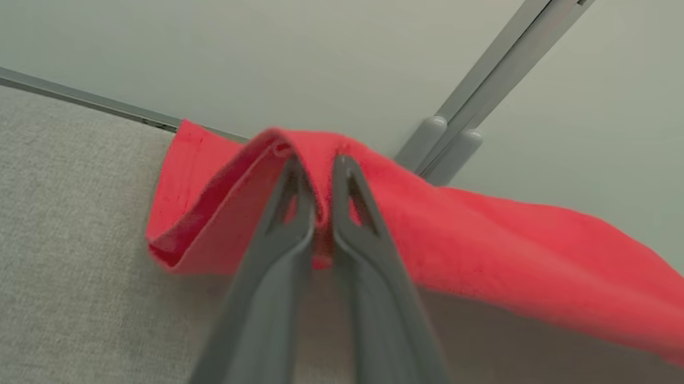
The range from the camera to the point at (x=190, y=41) is 563 mm.
The range from the camera to the point at (x=276, y=52) is 581 mm.
The range from the camera to the point at (x=51, y=193) is 219 mm.
The range from the camera to the point at (x=541, y=331) is 325 mm.
The range from the camera to the point at (x=98, y=58) is 577 mm.
The range from the camera to the point at (x=605, y=113) is 670 mm.
The distance of the point at (x=276, y=52) from the point at (x=51, y=193) is about 413 mm.
The image puts the point at (x=681, y=103) at a depth of 656 mm.
